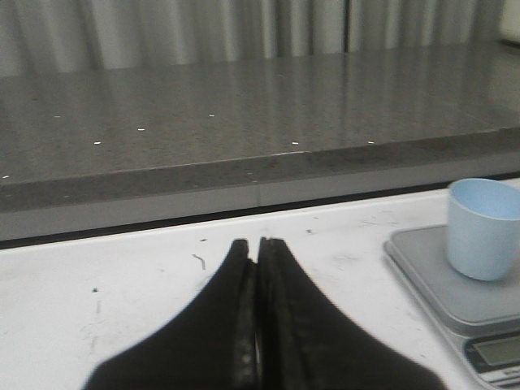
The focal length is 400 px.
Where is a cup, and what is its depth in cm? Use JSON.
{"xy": [483, 240], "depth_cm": 37.8}
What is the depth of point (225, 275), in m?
0.09
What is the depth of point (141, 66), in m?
1.04
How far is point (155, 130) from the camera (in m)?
0.65
